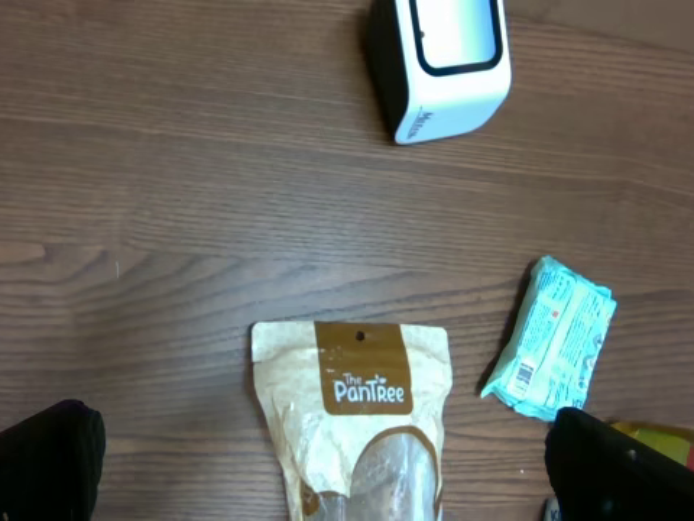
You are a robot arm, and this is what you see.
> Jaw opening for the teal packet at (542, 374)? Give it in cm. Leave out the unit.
7.2
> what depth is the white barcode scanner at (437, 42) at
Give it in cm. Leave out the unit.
33.1
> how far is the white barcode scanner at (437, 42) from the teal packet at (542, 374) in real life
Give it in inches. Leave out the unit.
10.2
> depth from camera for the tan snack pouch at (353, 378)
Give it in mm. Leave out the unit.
315
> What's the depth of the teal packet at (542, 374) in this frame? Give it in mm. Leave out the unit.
359
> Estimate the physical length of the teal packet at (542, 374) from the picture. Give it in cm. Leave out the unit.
11.8
